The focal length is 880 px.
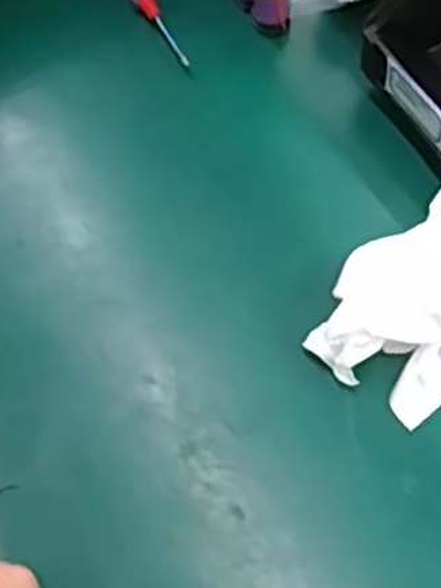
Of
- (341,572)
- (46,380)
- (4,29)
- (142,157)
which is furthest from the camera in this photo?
(4,29)

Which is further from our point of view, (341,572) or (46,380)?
(46,380)

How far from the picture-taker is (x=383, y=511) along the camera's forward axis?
413 millimetres

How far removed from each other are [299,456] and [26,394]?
13.6cm

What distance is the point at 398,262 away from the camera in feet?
1.436

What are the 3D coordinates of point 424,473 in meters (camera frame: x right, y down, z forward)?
(0.095, 0.083, 0.421)

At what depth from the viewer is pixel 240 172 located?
0.499m

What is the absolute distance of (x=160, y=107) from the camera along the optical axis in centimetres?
51.8

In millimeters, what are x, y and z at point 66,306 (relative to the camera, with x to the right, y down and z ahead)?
(-80, 6, 465)

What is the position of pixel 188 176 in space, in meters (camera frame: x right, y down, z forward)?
(-0.018, -0.066, 0.494)

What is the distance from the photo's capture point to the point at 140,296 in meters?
0.464

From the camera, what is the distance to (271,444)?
0.429 m

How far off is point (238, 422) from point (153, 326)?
0.218ft

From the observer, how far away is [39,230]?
0.484m

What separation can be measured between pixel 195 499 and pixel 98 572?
0.174 feet

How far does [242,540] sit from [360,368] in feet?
0.322

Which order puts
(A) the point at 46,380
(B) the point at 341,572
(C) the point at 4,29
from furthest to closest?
(C) the point at 4,29 > (A) the point at 46,380 > (B) the point at 341,572

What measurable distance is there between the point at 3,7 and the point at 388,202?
11.00 inches

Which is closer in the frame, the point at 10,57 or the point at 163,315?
the point at 163,315

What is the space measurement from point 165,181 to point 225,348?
0.105 m

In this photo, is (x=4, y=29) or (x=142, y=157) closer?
(x=142, y=157)

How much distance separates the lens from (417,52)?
0.507 metres

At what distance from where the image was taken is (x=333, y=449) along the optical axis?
42.5 cm
